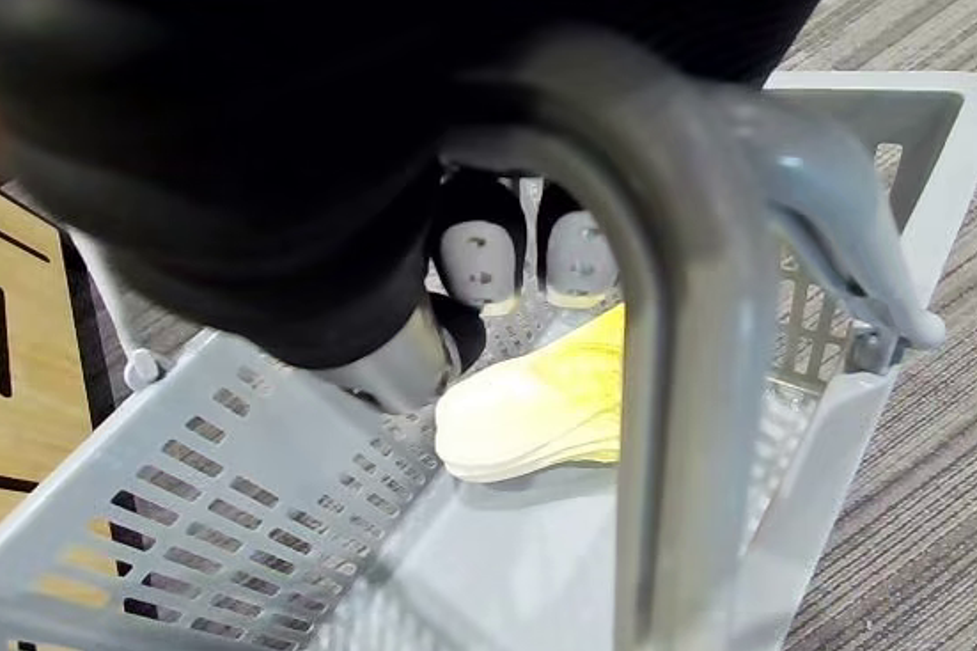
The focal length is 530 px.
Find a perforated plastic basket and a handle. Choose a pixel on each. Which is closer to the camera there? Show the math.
Perforated plastic basket: pixel (256, 552), depth ≈ 29.8 cm
Handle: pixel (619, 130), depth ≈ 5.5 cm
Depths: 5.5 < 29.8
Answer: handle
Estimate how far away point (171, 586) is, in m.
0.27
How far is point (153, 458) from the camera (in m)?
0.25
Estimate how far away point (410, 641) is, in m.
0.32
